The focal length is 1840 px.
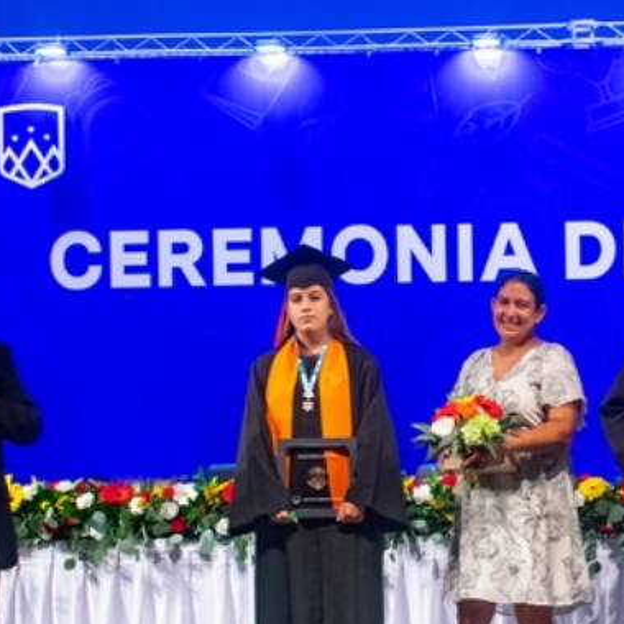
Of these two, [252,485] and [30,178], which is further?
[30,178]

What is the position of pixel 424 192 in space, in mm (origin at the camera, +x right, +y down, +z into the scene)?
(532, -562, 8731)

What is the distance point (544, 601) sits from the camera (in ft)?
19.1

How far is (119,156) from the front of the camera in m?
8.84

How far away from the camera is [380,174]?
28.8 ft

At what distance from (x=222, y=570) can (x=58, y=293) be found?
2733 millimetres

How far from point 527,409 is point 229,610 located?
4.37 feet

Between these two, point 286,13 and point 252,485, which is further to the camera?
point 286,13

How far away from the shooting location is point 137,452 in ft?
28.9

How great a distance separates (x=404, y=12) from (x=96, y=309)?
203 centimetres

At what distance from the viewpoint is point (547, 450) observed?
5.94 meters

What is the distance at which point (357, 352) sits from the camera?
6.04 metres

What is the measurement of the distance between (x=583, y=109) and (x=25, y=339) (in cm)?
285

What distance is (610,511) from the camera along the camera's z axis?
6245 millimetres

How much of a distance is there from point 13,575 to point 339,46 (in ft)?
10.6

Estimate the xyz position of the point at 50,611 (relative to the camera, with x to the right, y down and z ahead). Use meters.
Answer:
(-0.92, 1.05, 6.47)

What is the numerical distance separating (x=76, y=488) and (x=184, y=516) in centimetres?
42

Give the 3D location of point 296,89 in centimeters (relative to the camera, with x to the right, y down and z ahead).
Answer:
(-7, -105, 882)

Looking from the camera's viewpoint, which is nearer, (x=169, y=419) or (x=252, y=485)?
(x=252, y=485)

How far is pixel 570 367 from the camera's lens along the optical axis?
19.7ft

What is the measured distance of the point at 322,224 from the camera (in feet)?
28.8
